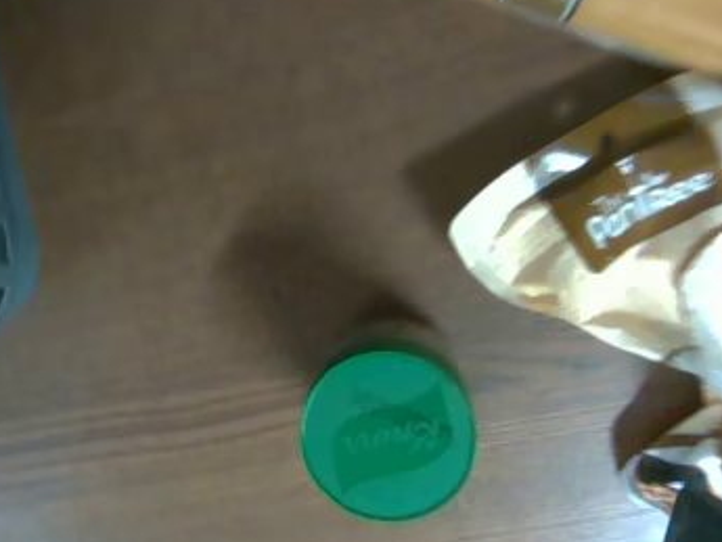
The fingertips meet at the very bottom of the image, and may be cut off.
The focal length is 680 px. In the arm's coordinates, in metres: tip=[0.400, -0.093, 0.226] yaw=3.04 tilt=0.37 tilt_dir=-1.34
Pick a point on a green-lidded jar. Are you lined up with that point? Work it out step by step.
Green-lidded jar: pixel (388, 421)
Spot straight below the gripper: (376, 327)
Offset right in the picture ≈ 0.005 m
Offset up in the picture ≈ -0.031 m
Picture right, in the arm's axes = (cos(yaw), sin(yaw)) = (cos(3.04), sin(3.04)) = (-0.995, 0.101)
Picture up, in the arm's axes = (-sin(yaw), cos(yaw)) = (-0.101, -0.995)
Move = offset right × picture right + offset up × picture up = 0.005 × (-0.995, 0.101) + (-0.031) × (-0.101, -0.995) = (-0.002, 0.031) m
Target = tip + move = (0.400, -0.093) + (-0.002, 0.031) = (0.398, -0.062) m
Length of the move = √((-0.002)² + 0.031²) = 0.031 m
Lined up (within 0.02 m)? 0.031 ≥ 0.02, so no
